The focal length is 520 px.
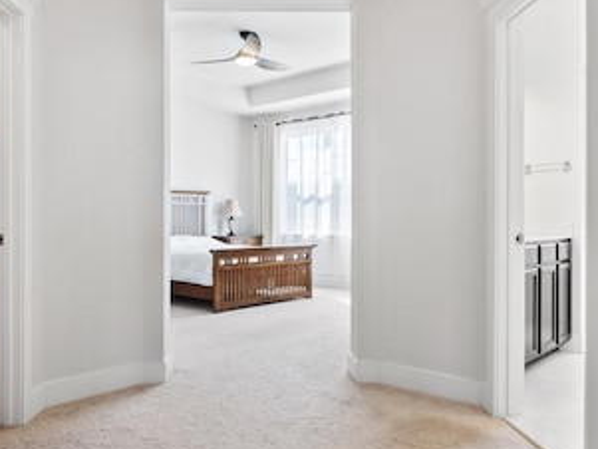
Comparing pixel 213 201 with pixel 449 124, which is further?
pixel 213 201

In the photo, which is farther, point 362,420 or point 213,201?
point 213,201

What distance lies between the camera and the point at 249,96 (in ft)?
25.5

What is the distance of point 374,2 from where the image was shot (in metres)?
3.06

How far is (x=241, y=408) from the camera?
265cm

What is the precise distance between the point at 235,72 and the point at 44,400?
16.8 feet

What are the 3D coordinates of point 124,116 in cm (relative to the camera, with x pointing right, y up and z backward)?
(-99, 60, -286)

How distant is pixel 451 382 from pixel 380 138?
141cm

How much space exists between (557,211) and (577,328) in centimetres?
92

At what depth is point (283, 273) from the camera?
243 inches

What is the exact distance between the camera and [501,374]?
2.61 metres

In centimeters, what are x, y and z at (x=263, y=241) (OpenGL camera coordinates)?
(-60, -28, -832)

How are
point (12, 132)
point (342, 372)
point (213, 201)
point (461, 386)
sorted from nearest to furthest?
point (12, 132), point (461, 386), point (342, 372), point (213, 201)

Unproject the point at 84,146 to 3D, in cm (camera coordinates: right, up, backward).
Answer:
(-115, 42, -270)

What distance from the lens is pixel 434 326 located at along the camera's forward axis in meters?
2.88

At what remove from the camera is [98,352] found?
277cm

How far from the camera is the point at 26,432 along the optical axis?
7.46ft

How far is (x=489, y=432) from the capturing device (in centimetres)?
242

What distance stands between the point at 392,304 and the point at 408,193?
646 mm

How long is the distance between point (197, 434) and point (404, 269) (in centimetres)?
143

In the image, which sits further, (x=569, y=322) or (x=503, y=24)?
(x=569, y=322)

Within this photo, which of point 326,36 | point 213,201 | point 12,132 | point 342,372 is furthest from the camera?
point 213,201

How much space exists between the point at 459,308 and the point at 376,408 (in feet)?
2.24
